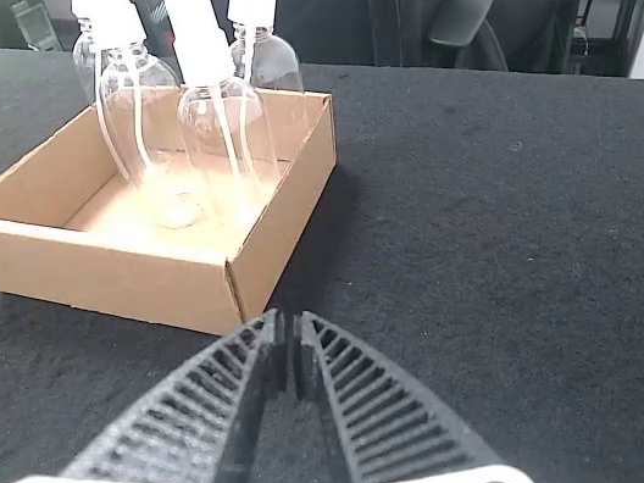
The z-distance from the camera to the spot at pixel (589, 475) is 19.8 cm.
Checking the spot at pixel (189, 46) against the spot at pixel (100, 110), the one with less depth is the spot at pixel (189, 46).
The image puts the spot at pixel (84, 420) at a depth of 23.9 cm.
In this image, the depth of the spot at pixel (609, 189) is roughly 29.7 cm.
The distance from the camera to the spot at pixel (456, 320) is 25.1 cm.
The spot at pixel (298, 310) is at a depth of 26.6 cm.
